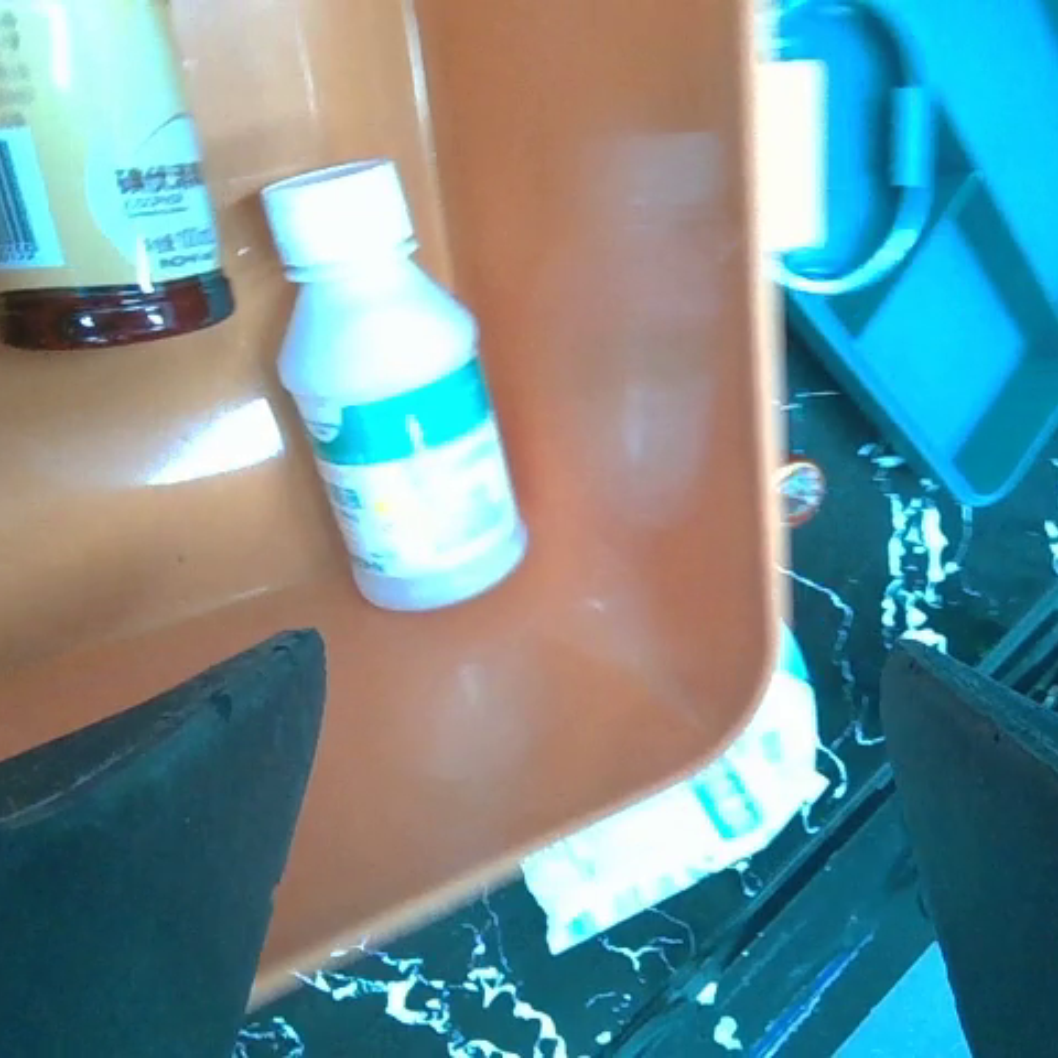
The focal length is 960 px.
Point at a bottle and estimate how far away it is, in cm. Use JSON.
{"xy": [380, 373], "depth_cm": 20.2}
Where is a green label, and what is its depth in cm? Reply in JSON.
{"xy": [393, 428], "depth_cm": 20.6}
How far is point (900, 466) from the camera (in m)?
0.374
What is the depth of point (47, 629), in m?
0.228
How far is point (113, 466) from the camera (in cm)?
22.4
